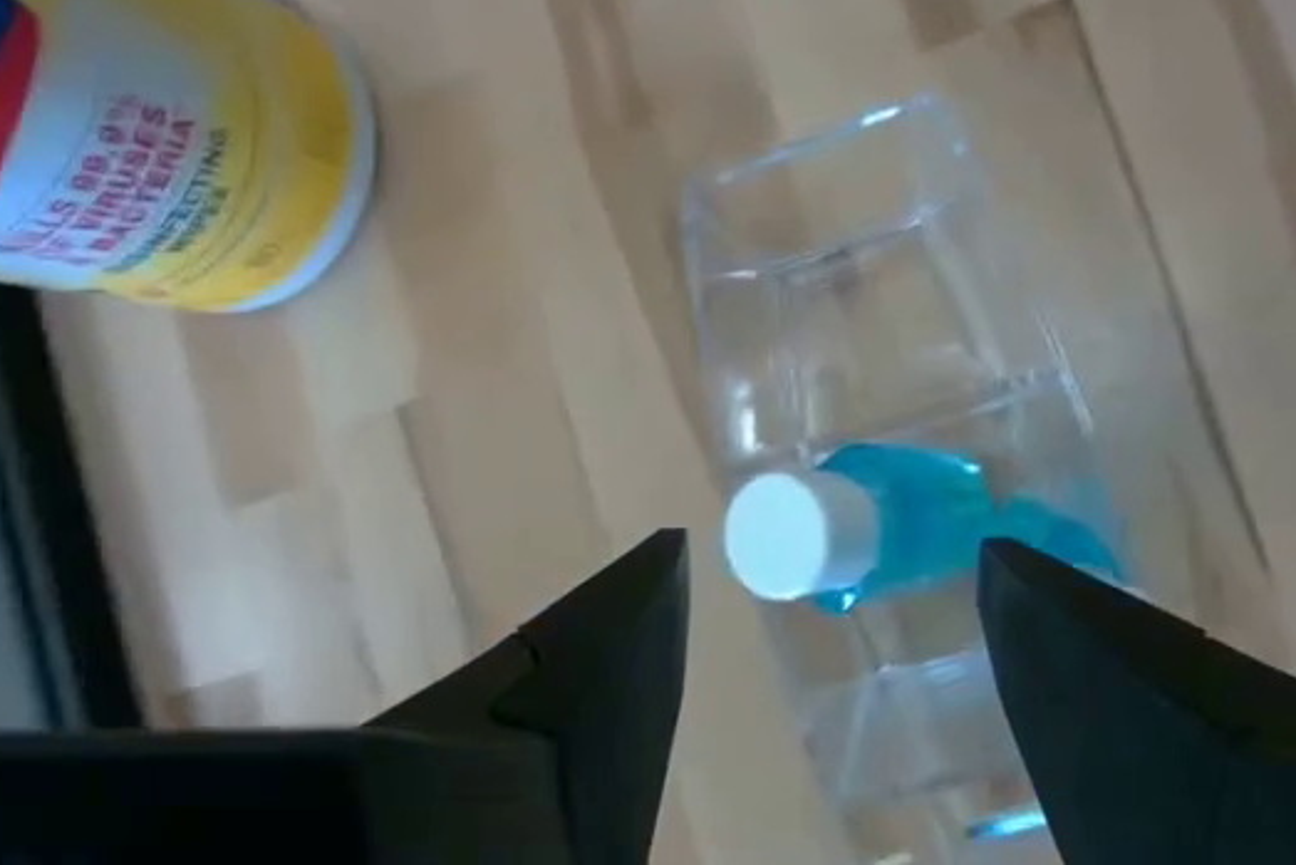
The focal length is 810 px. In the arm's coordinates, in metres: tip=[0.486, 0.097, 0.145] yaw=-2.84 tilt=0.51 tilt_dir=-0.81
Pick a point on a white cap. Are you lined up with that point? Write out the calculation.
White cap: pixel (801, 514)
Spot straight below the gripper: (875, 551)
Offset right in the picture ≈ -0.012 m
Offset up in the picture ≈ 0.007 m
Picture right, in the arm's axes = (cos(yaw), sin(yaw)) = (cos(-2.84), sin(-2.84)) = (-0.955, -0.297)
Picture up, in the arm's axes = (-sin(yaw), cos(yaw)) = (0.297, -0.955)
Move = offset right × picture right + offset up × picture up = -0.012 × (-0.955, -0.297) + 0.007 × (0.297, -0.955) = (0.014, -0.003) m
Target = tip + move = (0.486, 0.097) + (0.014, -0.003) = (0.500, 0.094) m
Distance to move = √(0.014² + (-0.003)²) = 0.014 m
Lined up (within 0.02 m)? 0.014 < 0.02, so yes
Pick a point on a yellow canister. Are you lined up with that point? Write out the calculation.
Yellow canister: pixel (169, 122)
Spot straight below the gripper: (875, 551)
Offset right in the picture ≈ -0.165 m
Offset up in the picture ≈ 0.102 m
Picture right, in the arm's axes = (cos(yaw), sin(yaw)) = (cos(-2.84), sin(-2.84)) = (-0.955, -0.297)
Picture up, in the arm's axes = (-sin(yaw), cos(yaw)) = (0.297, -0.955)
Move = offset right × picture right + offset up × picture up = -0.165 × (-0.955, -0.297) + 0.102 × (0.297, -0.955) = (0.188, -0.048) m
Target = tip + move = (0.486, 0.097) + (0.188, -0.048) = (0.674, 0.049) m
Distance to move = √(0.188² + (-0.048)²) = 0.194 m
Lined up (within 0.02 m)? 0.194 ≥ 0.02, so no
